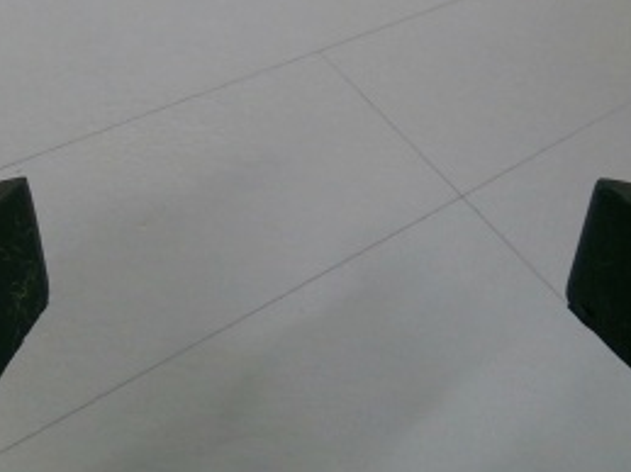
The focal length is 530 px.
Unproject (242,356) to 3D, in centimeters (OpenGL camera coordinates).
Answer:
(-2.2, -3.5, -15.4)

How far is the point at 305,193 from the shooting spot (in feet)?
0.622

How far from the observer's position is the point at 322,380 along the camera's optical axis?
154 millimetres

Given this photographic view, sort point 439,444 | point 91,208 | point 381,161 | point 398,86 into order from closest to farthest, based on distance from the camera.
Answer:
point 439,444 → point 91,208 → point 381,161 → point 398,86

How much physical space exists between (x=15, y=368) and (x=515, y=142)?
196mm

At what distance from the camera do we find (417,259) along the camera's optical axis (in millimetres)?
182

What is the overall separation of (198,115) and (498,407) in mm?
145

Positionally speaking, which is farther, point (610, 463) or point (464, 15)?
point (464, 15)

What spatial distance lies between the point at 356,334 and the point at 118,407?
0.072 meters

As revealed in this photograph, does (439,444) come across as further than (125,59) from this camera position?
No

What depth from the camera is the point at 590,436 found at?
157 millimetres

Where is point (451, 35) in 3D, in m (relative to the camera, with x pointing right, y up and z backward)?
(0.063, 0.093, -0.252)

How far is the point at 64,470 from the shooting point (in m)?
0.130

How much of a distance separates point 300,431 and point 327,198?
0.268ft

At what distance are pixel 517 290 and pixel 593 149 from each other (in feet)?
0.267

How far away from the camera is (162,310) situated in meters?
0.157

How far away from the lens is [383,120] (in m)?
0.216

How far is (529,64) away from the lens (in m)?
0.248

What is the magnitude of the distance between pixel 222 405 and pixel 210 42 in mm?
156

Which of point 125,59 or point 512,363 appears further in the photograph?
point 125,59

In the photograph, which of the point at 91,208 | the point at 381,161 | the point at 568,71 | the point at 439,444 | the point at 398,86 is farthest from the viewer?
the point at 568,71

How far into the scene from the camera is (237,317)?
160mm

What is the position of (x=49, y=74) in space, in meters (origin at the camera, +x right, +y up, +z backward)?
(-0.106, 0.065, -0.203)
